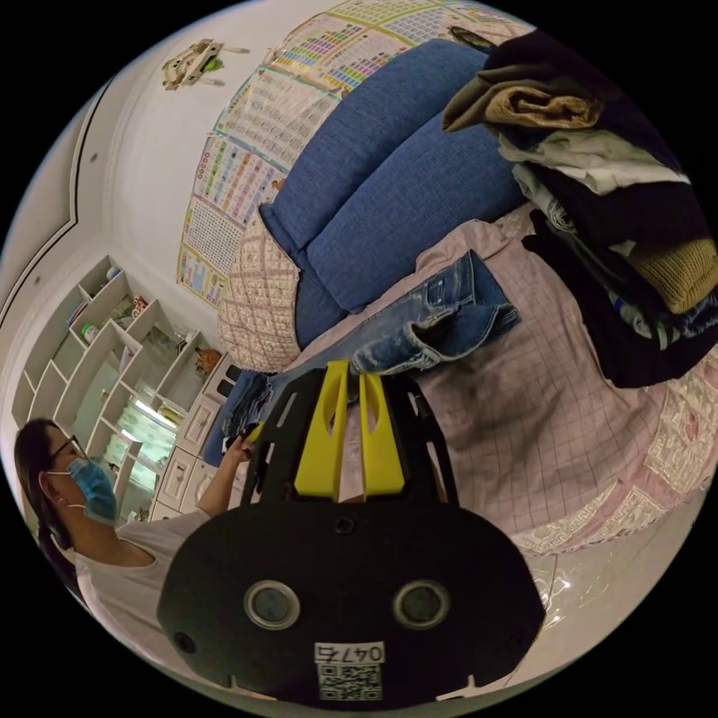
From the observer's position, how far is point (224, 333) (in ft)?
5.009

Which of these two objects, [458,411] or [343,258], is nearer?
[458,411]

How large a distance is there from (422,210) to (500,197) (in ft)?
0.819

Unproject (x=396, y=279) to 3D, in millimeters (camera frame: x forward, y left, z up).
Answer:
(746, -129, 315)

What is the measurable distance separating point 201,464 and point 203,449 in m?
0.163

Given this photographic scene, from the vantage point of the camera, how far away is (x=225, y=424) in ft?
4.321

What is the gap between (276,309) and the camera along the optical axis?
1.060m

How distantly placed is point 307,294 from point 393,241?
505 millimetres

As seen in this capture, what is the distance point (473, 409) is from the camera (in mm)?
319

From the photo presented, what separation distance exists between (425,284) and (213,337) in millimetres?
2411

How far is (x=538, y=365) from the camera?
0.261m

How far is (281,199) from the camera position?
2.521 ft

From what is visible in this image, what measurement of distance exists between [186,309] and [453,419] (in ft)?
9.165

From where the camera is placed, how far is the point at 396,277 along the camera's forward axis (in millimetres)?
740

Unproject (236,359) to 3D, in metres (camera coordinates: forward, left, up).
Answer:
(1.631, 1.084, 0.037)

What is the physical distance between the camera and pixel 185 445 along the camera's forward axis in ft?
4.987

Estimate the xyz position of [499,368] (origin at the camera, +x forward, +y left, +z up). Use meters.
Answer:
(0.317, -0.235, -0.008)

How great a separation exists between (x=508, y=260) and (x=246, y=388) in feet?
5.236

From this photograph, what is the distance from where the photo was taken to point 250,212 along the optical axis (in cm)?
113.1

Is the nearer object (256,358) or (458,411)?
(458,411)

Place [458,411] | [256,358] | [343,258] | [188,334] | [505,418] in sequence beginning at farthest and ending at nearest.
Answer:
[188,334] > [256,358] > [343,258] > [458,411] > [505,418]

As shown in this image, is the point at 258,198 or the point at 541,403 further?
the point at 258,198

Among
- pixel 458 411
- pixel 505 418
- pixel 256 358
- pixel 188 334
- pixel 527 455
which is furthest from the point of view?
pixel 188 334
